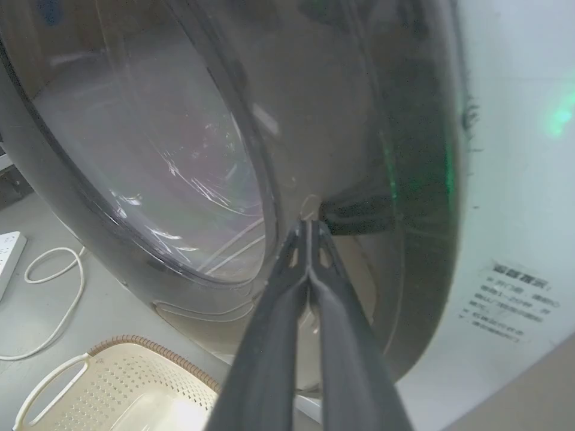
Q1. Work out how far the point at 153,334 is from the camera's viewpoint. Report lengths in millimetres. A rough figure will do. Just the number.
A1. 624

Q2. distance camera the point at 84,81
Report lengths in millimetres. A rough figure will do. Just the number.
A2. 287

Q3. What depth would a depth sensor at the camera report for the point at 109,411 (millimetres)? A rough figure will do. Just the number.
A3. 494

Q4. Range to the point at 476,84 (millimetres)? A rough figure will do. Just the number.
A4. 85

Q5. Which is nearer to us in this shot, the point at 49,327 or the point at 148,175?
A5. point at 148,175

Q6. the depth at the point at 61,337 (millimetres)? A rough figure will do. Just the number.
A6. 631

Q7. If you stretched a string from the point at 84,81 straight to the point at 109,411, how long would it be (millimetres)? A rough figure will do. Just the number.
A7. 517

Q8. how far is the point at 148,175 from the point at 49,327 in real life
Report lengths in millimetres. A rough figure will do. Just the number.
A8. 563

